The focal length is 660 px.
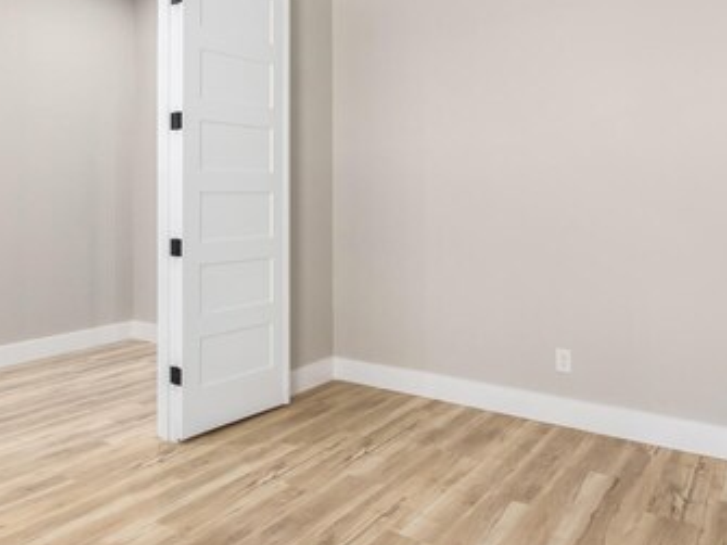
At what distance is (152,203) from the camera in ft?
17.5

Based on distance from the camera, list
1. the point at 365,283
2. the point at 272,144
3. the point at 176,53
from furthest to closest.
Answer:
the point at 365,283, the point at 272,144, the point at 176,53

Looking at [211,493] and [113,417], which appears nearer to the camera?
[211,493]

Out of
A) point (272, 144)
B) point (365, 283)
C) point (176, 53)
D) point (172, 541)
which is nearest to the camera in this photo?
point (172, 541)

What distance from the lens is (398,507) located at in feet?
8.68

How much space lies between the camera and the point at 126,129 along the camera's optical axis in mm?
5275

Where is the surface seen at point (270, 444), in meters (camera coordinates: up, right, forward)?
(-0.81, -0.46, 3.22)

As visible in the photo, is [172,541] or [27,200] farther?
[27,200]

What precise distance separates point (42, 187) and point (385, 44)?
2.74 m

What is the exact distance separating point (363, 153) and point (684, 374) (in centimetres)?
210

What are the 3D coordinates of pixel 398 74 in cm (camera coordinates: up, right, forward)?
(122, 20, 396)

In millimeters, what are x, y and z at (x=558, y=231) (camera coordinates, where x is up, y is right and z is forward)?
(232, 1006, 3565)

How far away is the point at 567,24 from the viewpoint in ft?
11.2

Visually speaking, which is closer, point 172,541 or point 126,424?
point 172,541

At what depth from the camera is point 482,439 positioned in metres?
3.39

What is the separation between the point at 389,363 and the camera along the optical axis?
418 cm

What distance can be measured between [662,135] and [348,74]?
6.13ft

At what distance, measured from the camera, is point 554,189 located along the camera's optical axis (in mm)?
3557

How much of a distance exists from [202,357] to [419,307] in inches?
54.8

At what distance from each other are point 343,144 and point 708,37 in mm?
2052

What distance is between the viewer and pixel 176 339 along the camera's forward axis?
3.16 meters

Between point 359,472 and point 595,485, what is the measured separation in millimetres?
967

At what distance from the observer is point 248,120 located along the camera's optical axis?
134 inches
